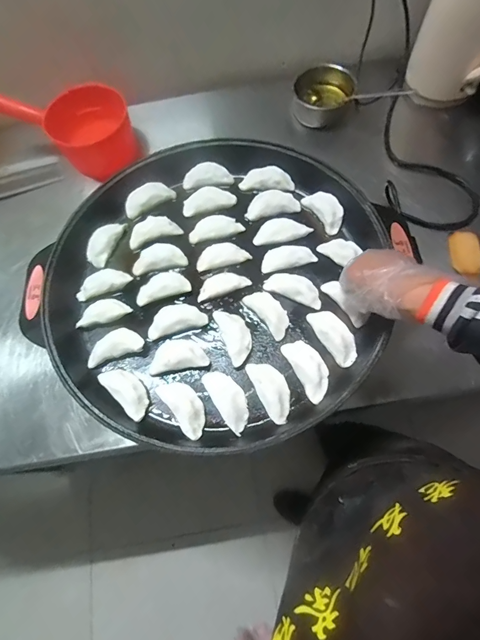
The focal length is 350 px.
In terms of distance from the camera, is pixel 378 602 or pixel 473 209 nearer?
pixel 378 602

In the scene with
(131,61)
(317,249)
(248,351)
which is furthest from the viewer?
(131,61)

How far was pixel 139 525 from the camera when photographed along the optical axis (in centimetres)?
123.9

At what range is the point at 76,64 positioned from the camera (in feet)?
2.512

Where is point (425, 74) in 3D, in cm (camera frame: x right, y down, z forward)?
(40.6, -53.6, 75.8)

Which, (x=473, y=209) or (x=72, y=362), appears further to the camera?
(x=473, y=209)

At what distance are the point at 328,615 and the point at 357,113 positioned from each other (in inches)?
35.05

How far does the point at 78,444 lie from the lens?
0.569 meters

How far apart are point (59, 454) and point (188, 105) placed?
790mm

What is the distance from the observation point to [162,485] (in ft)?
4.221

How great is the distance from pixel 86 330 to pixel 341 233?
46.5 centimetres

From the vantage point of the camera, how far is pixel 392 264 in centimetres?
42.7

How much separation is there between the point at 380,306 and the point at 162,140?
26.68 inches

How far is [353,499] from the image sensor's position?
385mm

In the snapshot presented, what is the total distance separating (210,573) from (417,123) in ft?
4.970

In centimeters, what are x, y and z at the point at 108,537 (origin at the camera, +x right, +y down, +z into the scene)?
(-45.6, 75.5, 120.5)

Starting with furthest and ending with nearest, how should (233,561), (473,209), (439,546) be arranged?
(233,561) → (473,209) → (439,546)

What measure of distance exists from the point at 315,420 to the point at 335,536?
0.142 m

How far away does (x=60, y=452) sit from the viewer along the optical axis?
0.560 m

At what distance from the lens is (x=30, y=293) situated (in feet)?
1.822

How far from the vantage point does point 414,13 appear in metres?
0.723

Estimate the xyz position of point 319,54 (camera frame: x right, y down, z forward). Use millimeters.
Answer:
(184, -611, 799)

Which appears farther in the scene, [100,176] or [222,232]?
[100,176]
